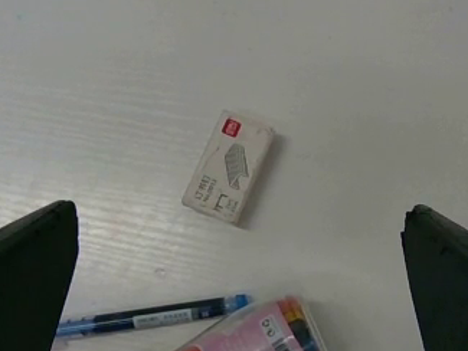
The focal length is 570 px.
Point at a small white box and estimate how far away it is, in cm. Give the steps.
Position in the image: (223, 180)
Edge pixels: (208, 214), (251, 118)
Size in pixels = √((251 − 208)² + (214 − 118)²) = 105 px
Physical size ≈ 5.4 cm
Depth = focal length × physical size ÷ size in pixels = 570 × 5.4 ÷ 105 = 29.3 cm
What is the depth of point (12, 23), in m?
0.34
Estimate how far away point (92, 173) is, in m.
0.31
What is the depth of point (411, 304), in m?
0.28
